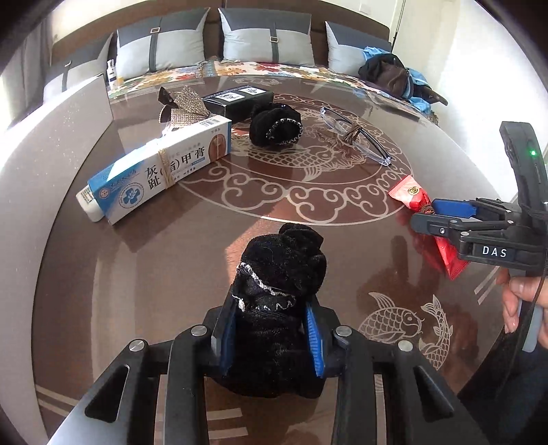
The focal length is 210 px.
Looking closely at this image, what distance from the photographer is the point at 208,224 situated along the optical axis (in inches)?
6.29

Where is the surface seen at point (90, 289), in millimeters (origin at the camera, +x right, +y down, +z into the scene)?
(-136, 40, 115)

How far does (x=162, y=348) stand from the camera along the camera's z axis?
0.070 m

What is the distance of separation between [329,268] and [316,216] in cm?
4.9

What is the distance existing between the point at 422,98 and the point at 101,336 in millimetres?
1785

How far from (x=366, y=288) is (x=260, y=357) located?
0.321ft

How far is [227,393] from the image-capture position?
0.314 feet

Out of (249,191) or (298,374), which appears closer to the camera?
(298,374)

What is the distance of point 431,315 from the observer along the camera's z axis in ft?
0.431

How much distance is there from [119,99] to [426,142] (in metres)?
0.755

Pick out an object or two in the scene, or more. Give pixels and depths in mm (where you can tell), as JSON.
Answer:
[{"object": "grey panel", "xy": [51, 126]}, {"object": "black velvet scrunchie", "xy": [281, 270], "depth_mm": 98}, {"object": "black box", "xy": [237, 101], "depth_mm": 232}, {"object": "blue-white ointment box", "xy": [160, 166], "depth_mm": 153}, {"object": "glittery bow", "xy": [183, 106], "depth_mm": 160}]

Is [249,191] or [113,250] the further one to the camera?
[249,191]

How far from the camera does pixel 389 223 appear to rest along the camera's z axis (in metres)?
0.183

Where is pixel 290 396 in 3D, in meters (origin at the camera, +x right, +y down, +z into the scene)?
(0.013, 0.093, 0.098)

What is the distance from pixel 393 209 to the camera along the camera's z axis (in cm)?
19.5

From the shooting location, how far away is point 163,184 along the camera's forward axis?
0.168m

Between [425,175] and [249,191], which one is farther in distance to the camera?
[425,175]

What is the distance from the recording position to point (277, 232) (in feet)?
0.531
